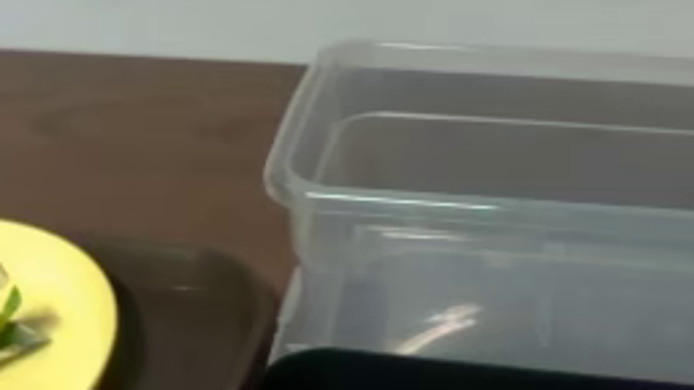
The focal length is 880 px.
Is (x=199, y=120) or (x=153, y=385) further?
(x=199, y=120)

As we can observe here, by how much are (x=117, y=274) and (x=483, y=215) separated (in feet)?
0.651

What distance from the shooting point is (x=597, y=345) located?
321mm

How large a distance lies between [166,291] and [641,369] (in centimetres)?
20.6

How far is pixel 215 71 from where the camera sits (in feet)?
2.008

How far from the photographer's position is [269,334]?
1.204 feet

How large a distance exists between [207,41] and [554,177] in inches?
12.37

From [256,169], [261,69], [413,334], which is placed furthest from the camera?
[261,69]

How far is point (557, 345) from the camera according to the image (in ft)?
1.064

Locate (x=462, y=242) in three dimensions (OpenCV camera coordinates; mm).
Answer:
(39, 16, 291)

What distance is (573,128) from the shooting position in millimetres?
383

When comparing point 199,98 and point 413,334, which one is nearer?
point 413,334

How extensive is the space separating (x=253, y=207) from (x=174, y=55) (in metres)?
0.212

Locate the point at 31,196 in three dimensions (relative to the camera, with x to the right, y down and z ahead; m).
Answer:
(-0.163, 0.001, 0.477)

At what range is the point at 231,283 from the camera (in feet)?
1.307

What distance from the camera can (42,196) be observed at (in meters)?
0.477

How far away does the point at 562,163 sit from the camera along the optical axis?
0.392 m

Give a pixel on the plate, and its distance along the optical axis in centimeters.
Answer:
(63, 312), 36.9 centimeters
